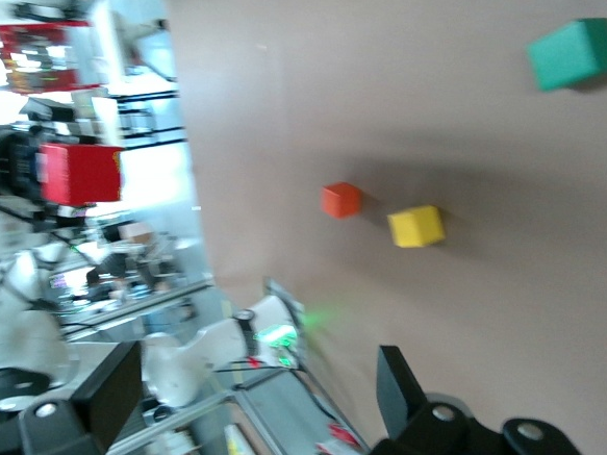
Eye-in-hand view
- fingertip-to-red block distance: 11.2 inches
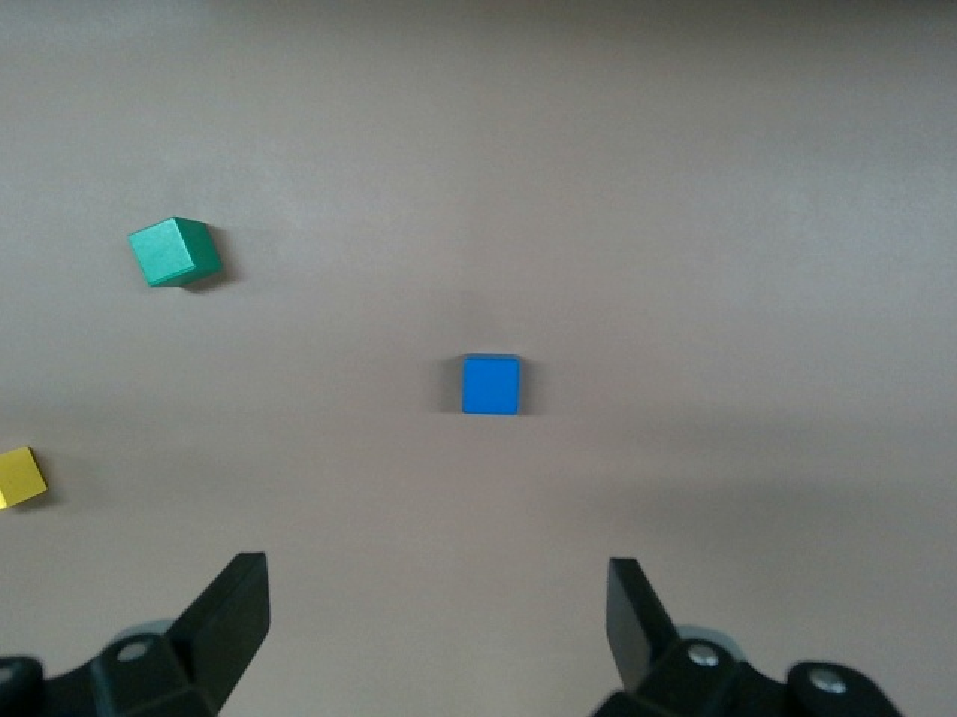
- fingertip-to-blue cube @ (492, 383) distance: 13.8 inches
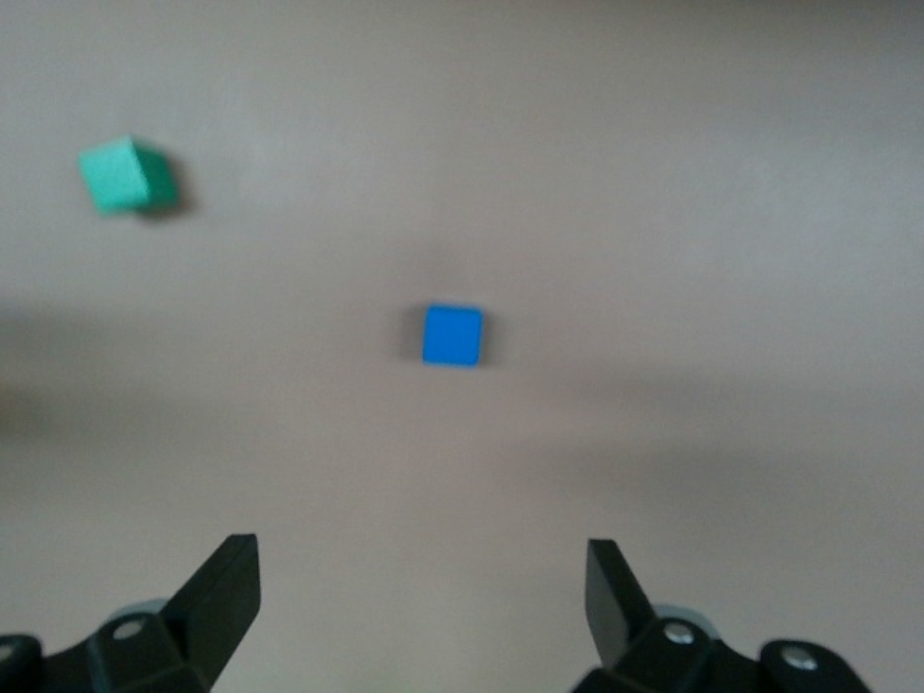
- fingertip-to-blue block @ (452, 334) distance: 13.2 inches
